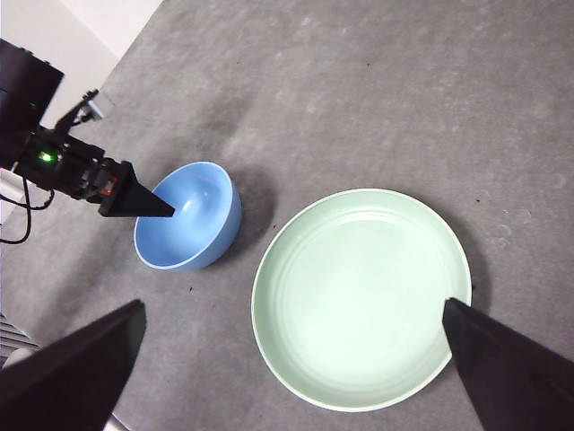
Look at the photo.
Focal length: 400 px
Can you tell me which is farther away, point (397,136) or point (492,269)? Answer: The farther one is point (397,136).
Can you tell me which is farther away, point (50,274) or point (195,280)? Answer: The farther one is point (50,274).
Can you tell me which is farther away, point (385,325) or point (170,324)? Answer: The farther one is point (170,324).
